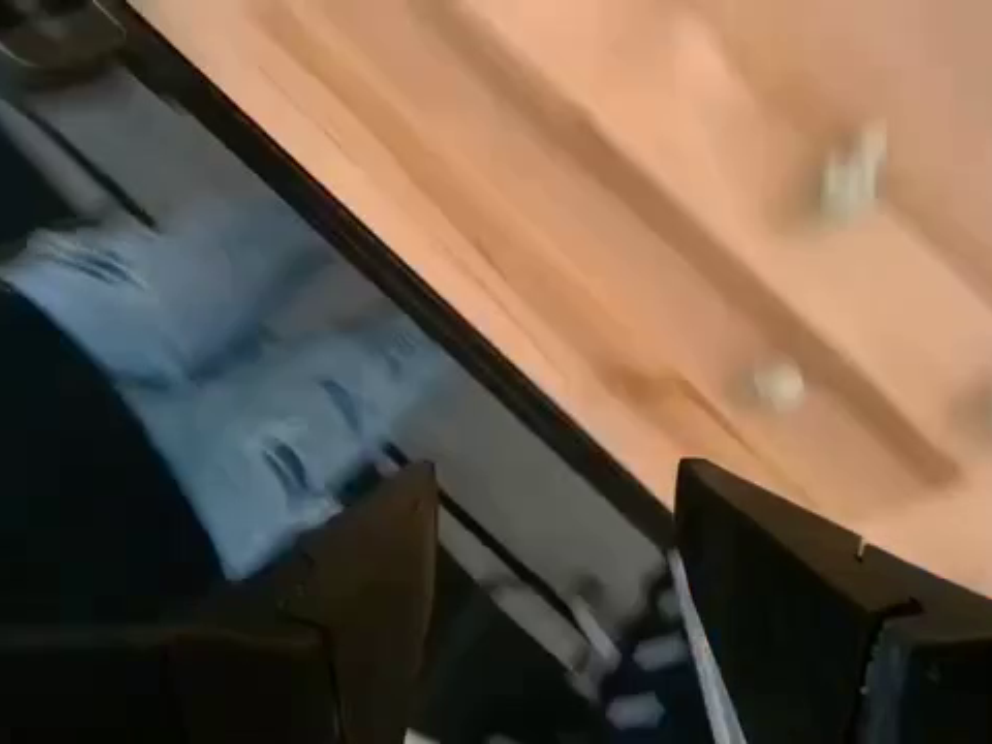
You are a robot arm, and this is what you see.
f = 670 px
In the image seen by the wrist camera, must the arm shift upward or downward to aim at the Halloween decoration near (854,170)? up
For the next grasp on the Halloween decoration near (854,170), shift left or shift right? right
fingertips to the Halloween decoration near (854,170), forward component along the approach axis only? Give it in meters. 0.063 m
